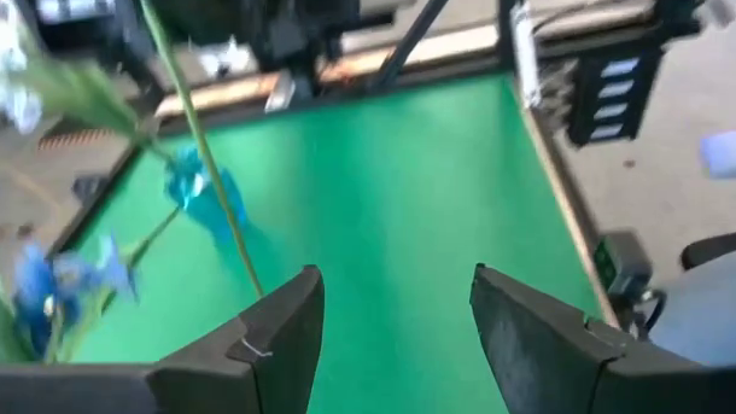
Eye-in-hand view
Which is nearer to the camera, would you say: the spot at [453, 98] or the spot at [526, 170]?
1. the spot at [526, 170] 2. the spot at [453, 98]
1.
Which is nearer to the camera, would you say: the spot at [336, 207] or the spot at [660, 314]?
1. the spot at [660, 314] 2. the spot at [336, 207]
1.
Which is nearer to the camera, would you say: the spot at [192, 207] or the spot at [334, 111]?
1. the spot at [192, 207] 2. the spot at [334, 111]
1.
